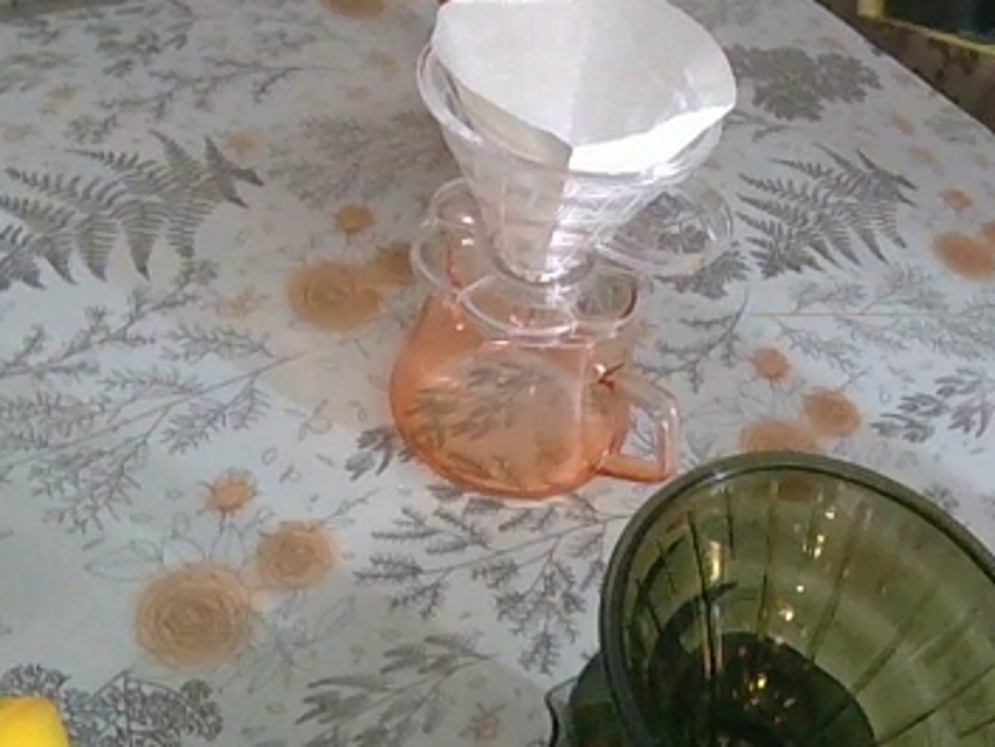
### If the white paper coffee filter at (582, 71) were shoved sideways into the dark green dripper at (841, 680), which side of the white paper coffee filter at (582, 71) would take the hit, left or right, as the camera sees it?
Right.

### If you numbered the dark green dripper at (841, 680) and the white paper coffee filter at (582, 71) from left to right, which would get number 1: the dark green dripper at (841, 680) or the white paper coffee filter at (582, 71)?
The white paper coffee filter.

### In pixel coordinates where y counts downward from the top row, which of the white paper coffee filter at (582, 71) or the dark green dripper at (841, 680) has the larger y value?
The dark green dripper.

